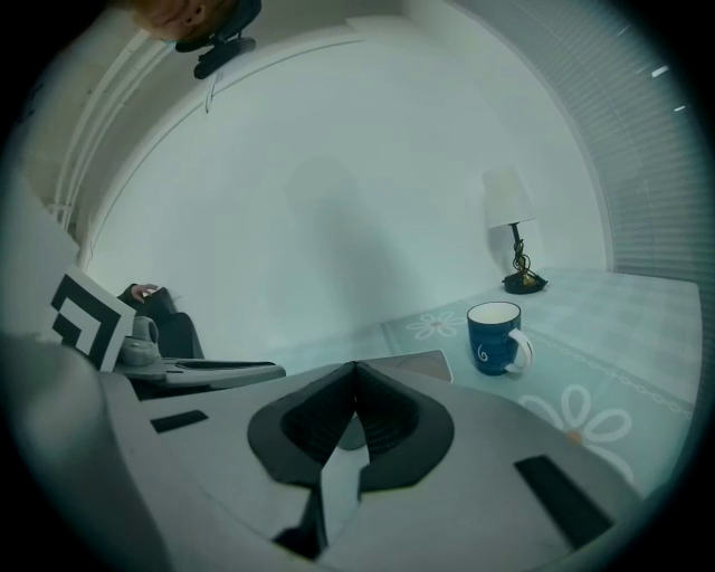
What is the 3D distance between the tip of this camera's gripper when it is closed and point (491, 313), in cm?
24.3

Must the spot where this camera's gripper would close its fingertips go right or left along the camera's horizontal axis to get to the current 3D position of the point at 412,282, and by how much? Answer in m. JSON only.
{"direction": "right", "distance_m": 0.178}

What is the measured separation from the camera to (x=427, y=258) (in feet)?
1.67

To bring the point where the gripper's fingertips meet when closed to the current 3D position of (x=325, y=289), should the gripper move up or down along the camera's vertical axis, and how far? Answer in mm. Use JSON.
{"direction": "up", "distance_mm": 32}

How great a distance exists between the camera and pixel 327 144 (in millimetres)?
469

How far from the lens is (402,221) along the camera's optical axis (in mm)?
497

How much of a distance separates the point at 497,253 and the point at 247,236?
87.9 centimetres

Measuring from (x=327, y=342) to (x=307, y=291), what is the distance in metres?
0.17

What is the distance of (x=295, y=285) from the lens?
528mm

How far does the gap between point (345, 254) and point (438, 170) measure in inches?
16.49

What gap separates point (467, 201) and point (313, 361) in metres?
0.68

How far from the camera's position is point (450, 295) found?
1.707 feet

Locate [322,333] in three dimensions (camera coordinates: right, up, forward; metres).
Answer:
(-0.122, -0.169, 0.546)

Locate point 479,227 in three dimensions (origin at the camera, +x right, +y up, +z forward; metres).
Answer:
(0.412, 0.190, 0.489)

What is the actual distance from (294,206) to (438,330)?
555 millimetres

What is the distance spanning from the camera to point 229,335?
1.839 feet

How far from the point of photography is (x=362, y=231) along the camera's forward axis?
1.653 ft

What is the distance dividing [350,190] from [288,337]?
0.53 meters

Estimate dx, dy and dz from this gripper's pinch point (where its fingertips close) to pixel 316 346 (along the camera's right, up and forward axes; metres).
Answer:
(-0.120, -0.140, 0.379)

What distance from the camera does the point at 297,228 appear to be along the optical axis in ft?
1.66

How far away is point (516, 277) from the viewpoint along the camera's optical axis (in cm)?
41.2

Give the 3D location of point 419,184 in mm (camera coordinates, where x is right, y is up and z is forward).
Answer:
(194, 314, 479)
